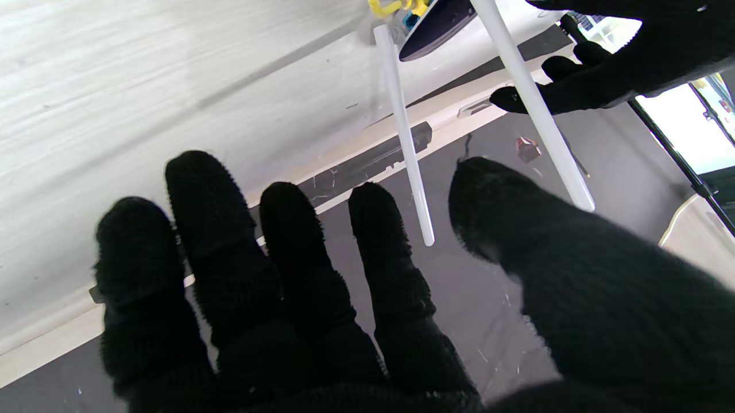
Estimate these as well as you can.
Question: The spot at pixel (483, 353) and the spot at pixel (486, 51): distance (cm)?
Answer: 54.4 cm

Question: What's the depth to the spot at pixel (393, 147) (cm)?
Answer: 57.9 cm

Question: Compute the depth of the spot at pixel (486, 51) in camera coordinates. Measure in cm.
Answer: 58.5 cm

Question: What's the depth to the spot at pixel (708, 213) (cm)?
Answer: 81.4 cm

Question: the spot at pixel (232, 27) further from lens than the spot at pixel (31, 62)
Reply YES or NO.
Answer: YES

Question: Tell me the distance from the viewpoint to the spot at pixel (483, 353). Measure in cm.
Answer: 53.0 cm

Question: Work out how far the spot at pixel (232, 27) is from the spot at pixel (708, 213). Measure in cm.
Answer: 118.5 cm

